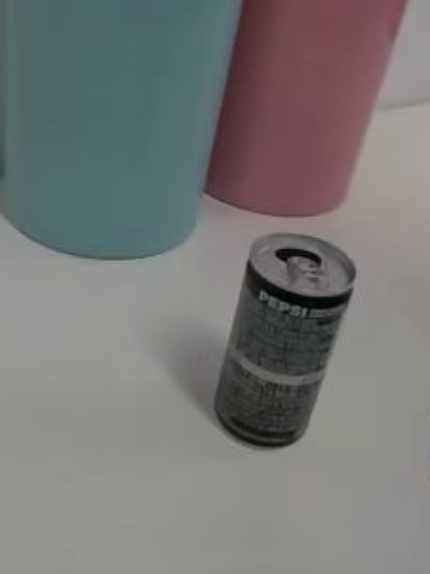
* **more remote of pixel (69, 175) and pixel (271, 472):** pixel (69, 175)
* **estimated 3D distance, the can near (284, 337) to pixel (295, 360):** 1.5 centimeters
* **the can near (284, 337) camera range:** 36.3 centimeters
